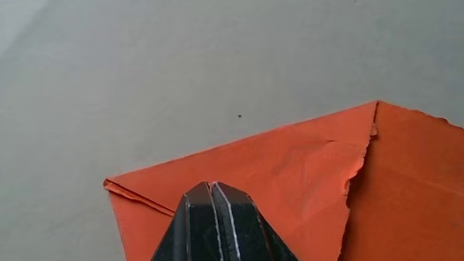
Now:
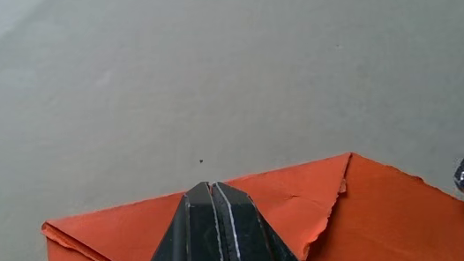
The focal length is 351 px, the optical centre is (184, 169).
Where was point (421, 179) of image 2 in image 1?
[445, 120]
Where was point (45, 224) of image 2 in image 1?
[106, 181]
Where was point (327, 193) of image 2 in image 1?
[360, 136]
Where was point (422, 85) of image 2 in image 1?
[441, 33]
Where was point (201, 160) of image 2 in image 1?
[239, 115]
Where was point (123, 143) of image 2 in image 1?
[166, 104]
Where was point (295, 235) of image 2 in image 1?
[334, 175]
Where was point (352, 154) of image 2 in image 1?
[378, 102]
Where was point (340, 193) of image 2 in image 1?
[371, 136]
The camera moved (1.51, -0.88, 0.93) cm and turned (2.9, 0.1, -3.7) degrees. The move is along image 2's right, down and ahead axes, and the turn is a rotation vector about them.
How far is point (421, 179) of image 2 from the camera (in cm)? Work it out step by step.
Match in image 1: (445, 120)
Lens distortion: small
Without the rotation = (445, 120) rotated by (-2.9, -0.1, 3.7) degrees = (445, 155)
Disparity in x = 445 − 421 = 24 px
Pixels from centre = 445 − 184 = 261 px
Depth = (focal length × move right − pixels from centre × move ahead) / disparity = (351 × 1.51 − 261 × 0.93) / 24 = (530.01 − 242.73) / 24 = 287.28 / 24 = 12.0 cm
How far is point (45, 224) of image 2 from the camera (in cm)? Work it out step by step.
Match in image 1: (106, 181)
Lens distortion: small
Without the rotation = (106, 181) rotated by (-2.9, -0.1, 3.7) degrees = (104, 194)
Disparity in x = 104 − 45 = 59 px
Pixels from centre = 104 − 184 = -80 px
Depth = (focal length × move right − pixels from centre × move ahead) / disparity = (351 × 1.51 − (-80) × 0.93) / 59 = (530.01 − (-74.4)) / 59 = 604.41 / 59 = 10.2 cm
